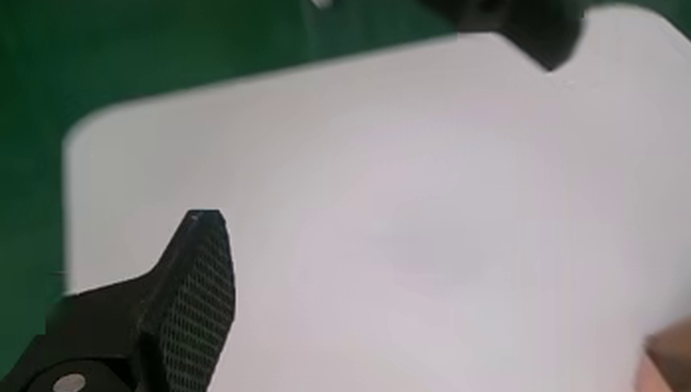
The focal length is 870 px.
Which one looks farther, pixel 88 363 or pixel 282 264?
pixel 282 264

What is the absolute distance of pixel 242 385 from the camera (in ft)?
1.835

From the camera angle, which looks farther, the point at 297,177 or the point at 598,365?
the point at 297,177

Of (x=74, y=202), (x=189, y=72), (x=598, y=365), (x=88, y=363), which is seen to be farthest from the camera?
(x=189, y=72)

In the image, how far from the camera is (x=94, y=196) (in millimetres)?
700

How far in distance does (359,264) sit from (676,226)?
0.246m

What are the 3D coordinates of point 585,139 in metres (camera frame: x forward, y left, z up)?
(0.729, -0.208, 0.049)

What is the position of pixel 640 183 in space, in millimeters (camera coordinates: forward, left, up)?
(682, -241, 11)

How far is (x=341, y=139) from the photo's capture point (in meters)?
0.742

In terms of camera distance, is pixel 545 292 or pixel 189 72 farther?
pixel 189 72

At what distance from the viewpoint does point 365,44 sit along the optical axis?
2.337 meters

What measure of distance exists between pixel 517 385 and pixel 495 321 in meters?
0.052

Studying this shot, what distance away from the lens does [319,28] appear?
94.59 inches

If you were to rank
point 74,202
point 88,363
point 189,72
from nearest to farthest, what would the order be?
point 88,363, point 74,202, point 189,72

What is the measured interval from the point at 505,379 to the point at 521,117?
0.282m

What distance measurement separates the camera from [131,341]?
0.369 feet

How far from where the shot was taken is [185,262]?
132mm

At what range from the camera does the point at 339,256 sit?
2.089ft

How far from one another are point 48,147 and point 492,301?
1659mm

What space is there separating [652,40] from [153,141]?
1.621ft

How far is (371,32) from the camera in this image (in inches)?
93.74

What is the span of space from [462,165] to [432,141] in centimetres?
4.0

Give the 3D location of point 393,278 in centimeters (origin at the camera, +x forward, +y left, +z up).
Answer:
(61.8, -3.5, -5.8)
